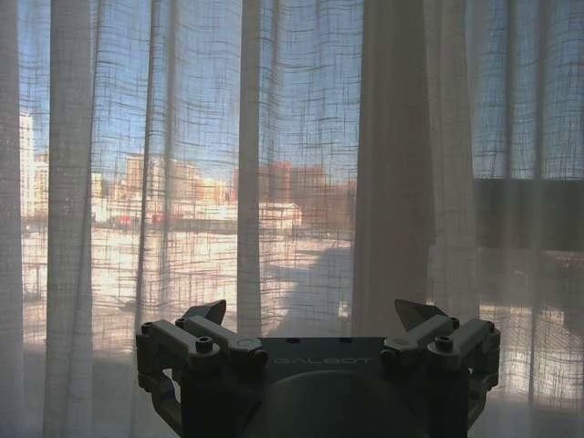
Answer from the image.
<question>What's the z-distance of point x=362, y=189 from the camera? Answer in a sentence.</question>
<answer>The scene depth at point x=362, y=189 is 2.39m.</answer>
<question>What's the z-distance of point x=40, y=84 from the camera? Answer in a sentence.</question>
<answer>The scene depth at point x=40, y=84 is 2.79m.</answer>
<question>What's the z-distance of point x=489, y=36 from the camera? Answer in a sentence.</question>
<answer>The scene depth at point x=489, y=36 is 2.24m.</answer>
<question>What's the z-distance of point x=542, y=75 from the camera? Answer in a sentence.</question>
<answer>The scene depth at point x=542, y=75 is 1.93m.</answer>
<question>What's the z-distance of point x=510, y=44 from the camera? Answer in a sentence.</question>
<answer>The scene depth at point x=510, y=44 is 2.23m.</answer>
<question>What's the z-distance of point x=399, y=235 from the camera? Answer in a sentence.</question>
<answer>The scene depth at point x=399, y=235 is 2.31m.</answer>
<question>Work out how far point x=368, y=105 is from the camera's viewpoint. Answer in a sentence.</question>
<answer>By my estimate, point x=368, y=105 is 2.36m from the camera.</answer>
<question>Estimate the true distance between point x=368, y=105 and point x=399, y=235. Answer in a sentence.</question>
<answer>A straight line from point x=368, y=105 to point x=399, y=235 would be 0.88m long.</answer>
